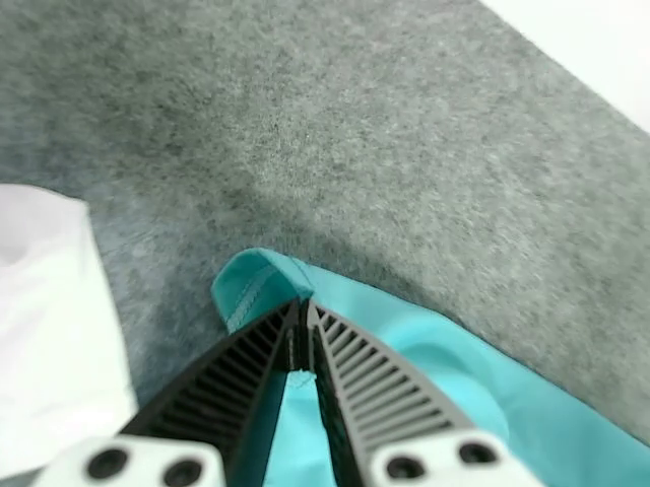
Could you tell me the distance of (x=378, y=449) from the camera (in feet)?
0.249

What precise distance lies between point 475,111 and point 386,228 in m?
0.065

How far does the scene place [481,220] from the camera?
0.644 ft

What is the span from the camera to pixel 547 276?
8.03 inches

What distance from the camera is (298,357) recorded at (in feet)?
0.399

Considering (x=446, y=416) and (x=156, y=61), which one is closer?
(x=446, y=416)

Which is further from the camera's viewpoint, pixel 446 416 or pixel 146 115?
pixel 146 115

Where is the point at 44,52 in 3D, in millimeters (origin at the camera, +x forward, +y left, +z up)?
(157, 92, 64)

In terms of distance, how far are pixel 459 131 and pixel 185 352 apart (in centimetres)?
14.2

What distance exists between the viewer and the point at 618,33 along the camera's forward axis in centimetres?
21.6

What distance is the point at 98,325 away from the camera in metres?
0.161

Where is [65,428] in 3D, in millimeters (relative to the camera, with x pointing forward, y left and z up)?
(157, 85, -64)

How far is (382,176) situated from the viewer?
18.7 centimetres

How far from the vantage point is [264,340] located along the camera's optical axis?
0.365ft

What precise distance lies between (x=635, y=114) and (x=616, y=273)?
7.7cm

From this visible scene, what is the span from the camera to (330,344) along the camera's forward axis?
0.106 meters

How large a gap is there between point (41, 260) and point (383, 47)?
0.149 metres

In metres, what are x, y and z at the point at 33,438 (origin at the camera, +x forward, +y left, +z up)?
(0.154, 0.095, -0.066)

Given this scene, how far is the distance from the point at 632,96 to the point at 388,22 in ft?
0.417

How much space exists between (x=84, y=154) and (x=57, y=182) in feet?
0.043
